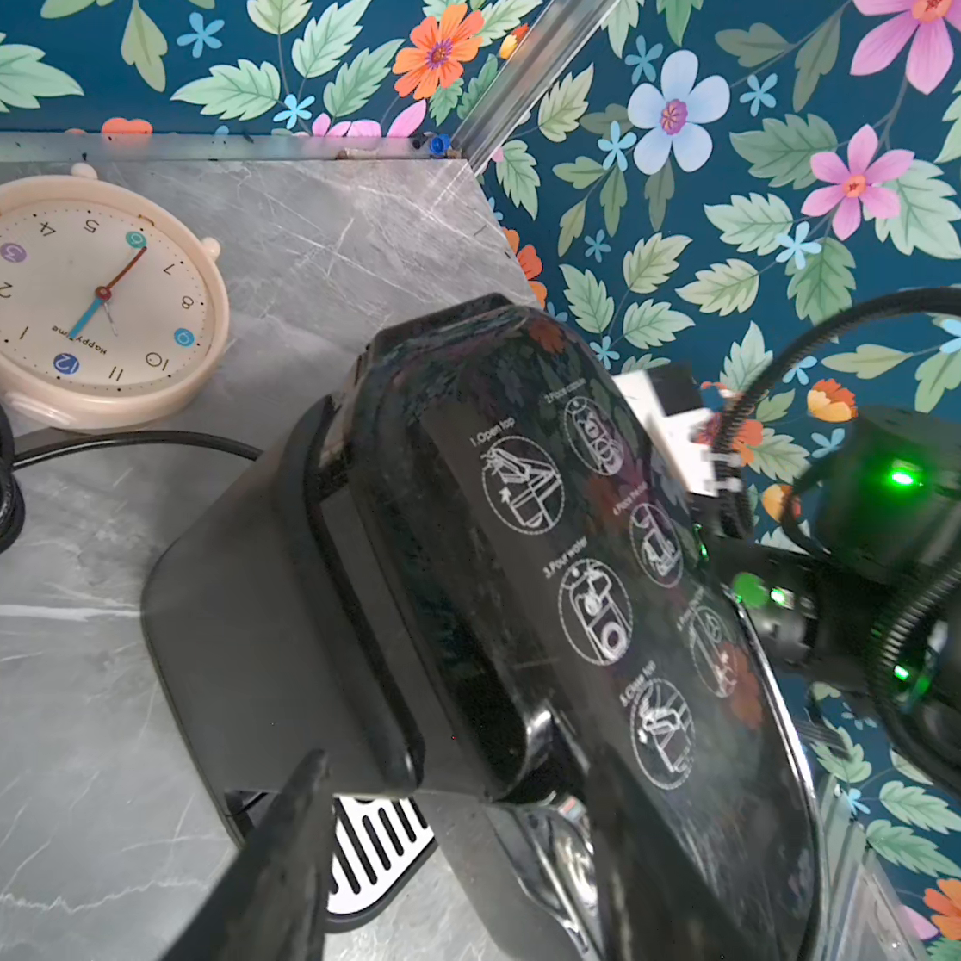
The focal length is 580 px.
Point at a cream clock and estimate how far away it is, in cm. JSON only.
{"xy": [85, 300], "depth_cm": 29.7}
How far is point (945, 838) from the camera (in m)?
0.553
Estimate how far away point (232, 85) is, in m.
0.407
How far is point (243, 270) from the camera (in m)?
0.391
